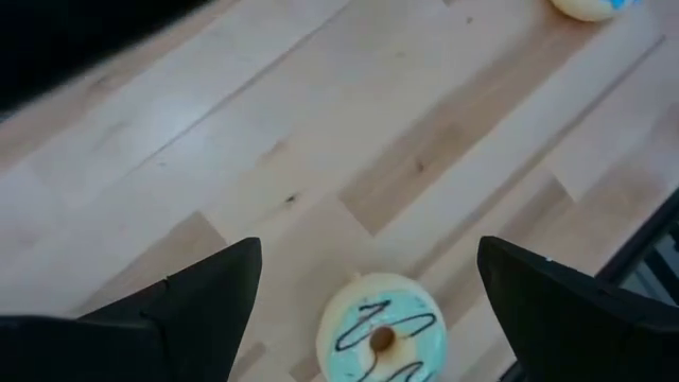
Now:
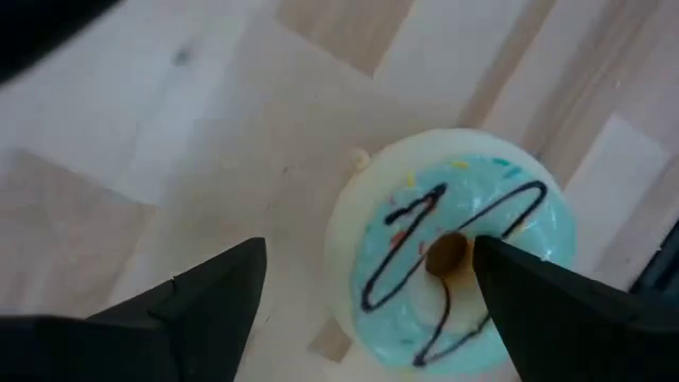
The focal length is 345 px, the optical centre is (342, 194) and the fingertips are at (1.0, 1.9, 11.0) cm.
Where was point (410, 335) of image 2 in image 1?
[352, 371]
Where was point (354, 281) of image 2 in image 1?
[336, 332]
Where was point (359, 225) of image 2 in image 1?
[347, 305]
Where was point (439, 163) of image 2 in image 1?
[390, 290]
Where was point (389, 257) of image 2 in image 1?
[355, 326]
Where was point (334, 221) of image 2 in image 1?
[333, 299]
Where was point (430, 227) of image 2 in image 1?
[377, 319]
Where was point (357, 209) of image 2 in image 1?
[348, 298]
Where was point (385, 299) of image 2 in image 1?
[347, 347]
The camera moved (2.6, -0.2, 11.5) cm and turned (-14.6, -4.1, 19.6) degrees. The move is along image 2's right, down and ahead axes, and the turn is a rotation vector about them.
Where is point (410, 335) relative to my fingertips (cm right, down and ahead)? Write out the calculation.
In image 1: (352, 371)
Lens distortion: small
Corrected for the turn = (352, 371) rotated by (14.6, 4.1, -19.6) degrees = (415, 257)
Shift in y = 257 - 335 = -78 px
Pixels from centre = 257 - 194 = 63 px
Depth = (focal length · move down - pixels from centre · move ahead) / shift = (345 · (-0.2) - 63 · 11.5) / (-78) = (-69 - 724.5) / (-78) = -793.5 / (-78) = 10.2 cm
Right of the camera = (x - centre x) · depth / focal length = (410 - 342) · 10.2 / 345 = 2.0 cm
Down from the camera = (y - centre y) · depth / focal length = (335 - 194) · 10.2 / 345 = 4.2 cm
From the fingertips = (right, down, depth) - fingertips = (2.0, 4.2, 10.2) - (1.0, 1.9, 11.0) = (1.0, 2.3, -0.8) cm
Between the fingers? no
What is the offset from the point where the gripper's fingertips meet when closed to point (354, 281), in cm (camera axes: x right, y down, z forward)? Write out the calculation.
In image 1: (336, 332)
Lens distortion: small
Corrected for the turn = (336, 332) rotated by (14.6, 4.1, -19.6) degrees = (390, 230)
Shift in y = 230 - 281 = -51 px
Pixels from centre = 230 - 194 = 36 px
Depth = (focal length · move down - pixels from centre · move ahead) / shift = (345 · (-0.2) - 36 · 11.5) / (-51) = (-69 - 414) / (-51) = -483 / (-51) = 9.5 cm
Right of the camera = (x - centre x) · depth / focal length = (354 - 342) · 9.5 / 345 = 0.3 cm
Down from the camera = (y - centre y) · depth / focal length = (281 - 194) · 9.5 / 345 = 2.4 cm
From the fingertips = (right, down, depth) - fingertips = (0.3, 2.4, 9.5) - (1.0, 1.9, 11.0) = (-0.7, 0.5, -1.5) cm
Between the fingers? yes
